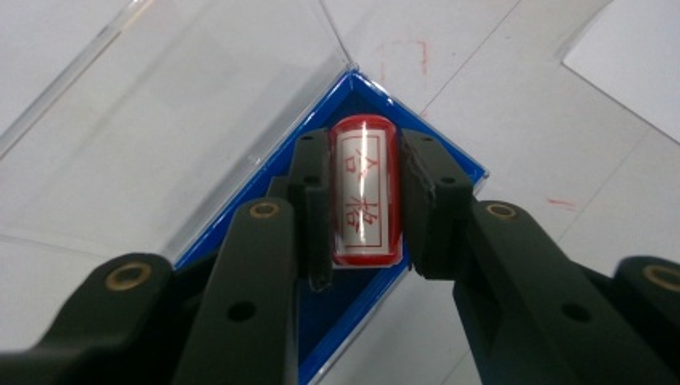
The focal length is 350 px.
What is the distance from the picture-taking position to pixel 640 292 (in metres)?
0.060

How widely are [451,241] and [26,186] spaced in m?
0.229

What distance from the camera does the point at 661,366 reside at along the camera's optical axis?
0.046 m

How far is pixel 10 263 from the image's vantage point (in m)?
0.188

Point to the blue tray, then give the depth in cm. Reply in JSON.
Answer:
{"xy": [353, 313], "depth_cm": 15.7}

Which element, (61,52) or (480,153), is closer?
(480,153)

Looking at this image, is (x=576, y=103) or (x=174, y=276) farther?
(x=576, y=103)

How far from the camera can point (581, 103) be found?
0.579ft

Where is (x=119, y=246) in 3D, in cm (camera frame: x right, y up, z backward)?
(-11.8, -2.9, -18.5)

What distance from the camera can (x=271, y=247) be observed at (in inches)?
2.70

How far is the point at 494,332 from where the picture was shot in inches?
2.77

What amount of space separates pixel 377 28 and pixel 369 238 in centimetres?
13.9

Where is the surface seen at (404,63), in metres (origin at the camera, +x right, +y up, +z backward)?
(0.035, 0.069, -0.186)

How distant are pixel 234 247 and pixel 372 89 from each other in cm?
12.3

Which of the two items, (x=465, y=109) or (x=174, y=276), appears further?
(x=465, y=109)

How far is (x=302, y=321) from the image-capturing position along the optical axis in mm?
159

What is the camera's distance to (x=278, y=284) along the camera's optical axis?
0.196 feet
